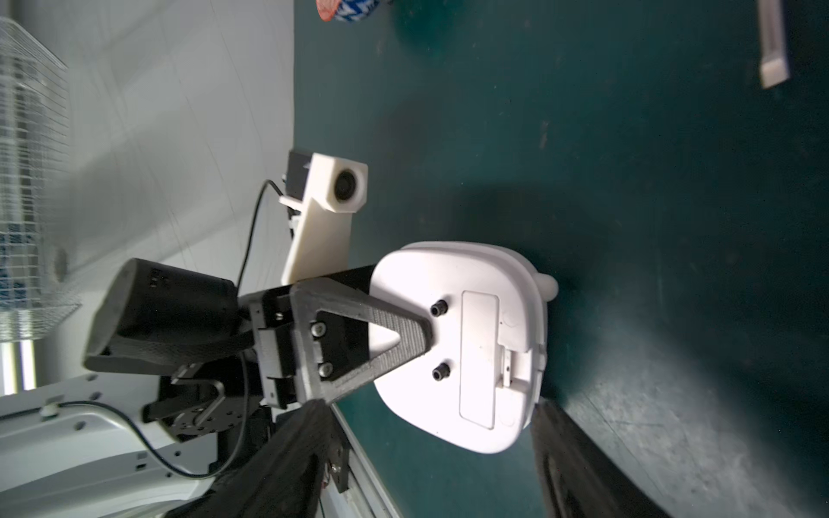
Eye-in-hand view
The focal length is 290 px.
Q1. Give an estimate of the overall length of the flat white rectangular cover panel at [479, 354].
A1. 56 millimeters

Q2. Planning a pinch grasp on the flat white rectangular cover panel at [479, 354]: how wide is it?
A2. 17 millimeters

